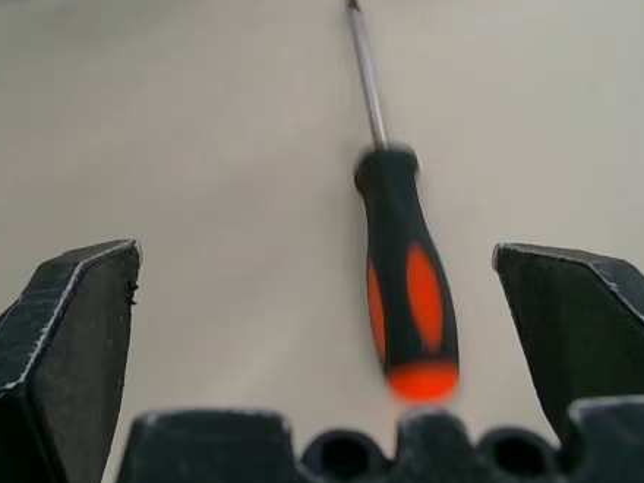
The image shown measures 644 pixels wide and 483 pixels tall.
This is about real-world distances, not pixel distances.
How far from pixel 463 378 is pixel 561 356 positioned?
11.5 centimetres

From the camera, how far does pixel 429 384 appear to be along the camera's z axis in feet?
0.605

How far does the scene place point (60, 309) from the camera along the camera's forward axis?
6.7 centimetres

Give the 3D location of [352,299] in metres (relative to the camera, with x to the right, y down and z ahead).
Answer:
(0.010, 0.020, 0.202)

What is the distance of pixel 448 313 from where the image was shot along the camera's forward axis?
0.635 ft

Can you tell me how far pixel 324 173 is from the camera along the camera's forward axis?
0.224 metres

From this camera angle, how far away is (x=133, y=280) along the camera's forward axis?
0.341 feet

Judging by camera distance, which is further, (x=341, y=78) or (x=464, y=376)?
(x=341, y=78)

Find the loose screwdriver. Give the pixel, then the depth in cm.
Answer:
[404, 275], 19.6 cm

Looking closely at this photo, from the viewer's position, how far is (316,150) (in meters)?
0.229

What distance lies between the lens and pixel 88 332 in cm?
7.3

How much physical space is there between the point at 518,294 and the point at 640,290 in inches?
1.06

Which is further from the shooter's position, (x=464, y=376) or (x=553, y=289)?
(x=464, y=376)

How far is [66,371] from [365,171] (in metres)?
0.169

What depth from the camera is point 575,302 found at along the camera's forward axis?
82mm

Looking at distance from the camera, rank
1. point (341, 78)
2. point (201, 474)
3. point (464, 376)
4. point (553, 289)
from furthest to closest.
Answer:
1. point (341, 78)
2. point (464, 376)
3. point (553, 289)
4. point (201, 474)

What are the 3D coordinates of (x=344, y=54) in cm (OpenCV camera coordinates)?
(1.0, -8.4, 25.9)

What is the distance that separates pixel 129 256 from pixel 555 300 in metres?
0.069
